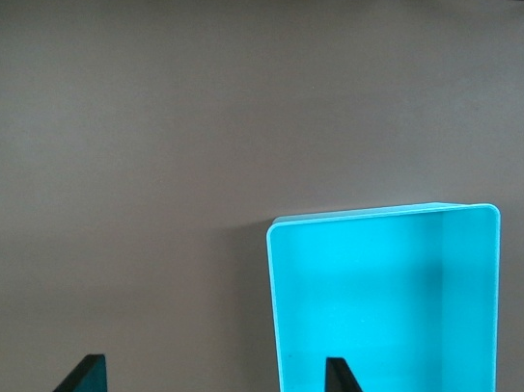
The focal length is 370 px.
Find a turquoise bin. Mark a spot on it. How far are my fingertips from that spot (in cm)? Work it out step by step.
Where the fingertips would meet: pixel (219, 365), depth ≈ 16.4 cm
Turquoise bin: pixel (388, 290), depth ≈ 49.7 cm
Ahead = object depth - fingertip depth = 49.7 - 16.4 = 33.3 cm
Right of the fingertips ≈ 20.4 cm
Down from the fingertips ≈ 2.1 cm
Distance = √(ahead² + right² + down²) = √(33.3² + 20.4² + 2.1²) = 39.1 cm
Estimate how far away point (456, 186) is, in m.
0.470
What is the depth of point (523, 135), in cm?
45.5
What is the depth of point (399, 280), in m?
0.494
